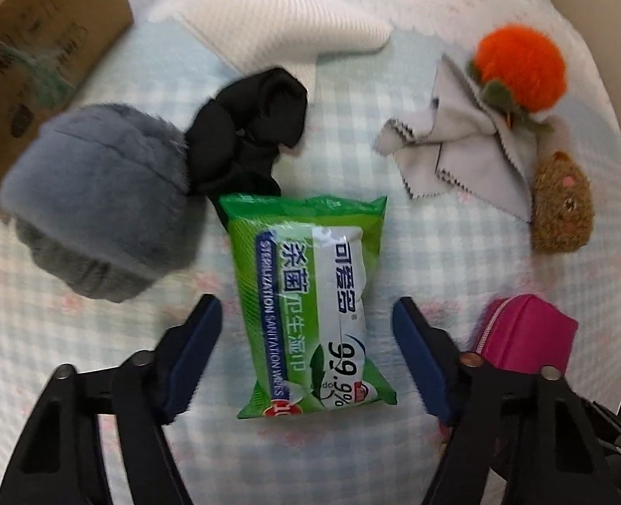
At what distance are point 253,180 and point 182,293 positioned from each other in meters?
0.070

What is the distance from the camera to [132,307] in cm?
14.0

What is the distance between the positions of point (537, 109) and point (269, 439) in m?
0.307

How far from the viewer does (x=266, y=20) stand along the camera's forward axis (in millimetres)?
134

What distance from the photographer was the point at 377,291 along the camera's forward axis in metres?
0.164

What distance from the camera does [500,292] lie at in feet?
0.593

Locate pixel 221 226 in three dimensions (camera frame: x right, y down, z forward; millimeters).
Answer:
(-48, -13, 153)

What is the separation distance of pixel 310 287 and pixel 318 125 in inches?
3.97

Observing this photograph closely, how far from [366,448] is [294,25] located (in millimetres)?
263

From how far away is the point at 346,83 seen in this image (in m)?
0.171

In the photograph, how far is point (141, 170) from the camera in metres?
0.103

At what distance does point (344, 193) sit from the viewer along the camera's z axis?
16.5 cm

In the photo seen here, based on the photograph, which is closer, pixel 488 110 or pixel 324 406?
pixel 324 406

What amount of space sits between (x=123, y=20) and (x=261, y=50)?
0.127 meters

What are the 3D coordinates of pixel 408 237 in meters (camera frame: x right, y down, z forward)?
(0.058, -0.008, 0.170)

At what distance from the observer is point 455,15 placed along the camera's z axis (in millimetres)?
199

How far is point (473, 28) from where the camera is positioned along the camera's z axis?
0.661 ft

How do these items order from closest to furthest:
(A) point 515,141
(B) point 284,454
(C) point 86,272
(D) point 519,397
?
(D) point 519,397 → (C) point 86,272 → (B) point 284,454 → (A) point 515,141

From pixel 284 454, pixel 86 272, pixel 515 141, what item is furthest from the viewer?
pixel 515 141

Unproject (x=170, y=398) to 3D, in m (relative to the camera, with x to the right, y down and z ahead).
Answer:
(-0.037, 0.040, 0.066)

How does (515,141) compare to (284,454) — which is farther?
(515,141)

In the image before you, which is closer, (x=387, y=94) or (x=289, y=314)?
(x=289, y=314)

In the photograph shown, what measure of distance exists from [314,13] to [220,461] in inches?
11.09
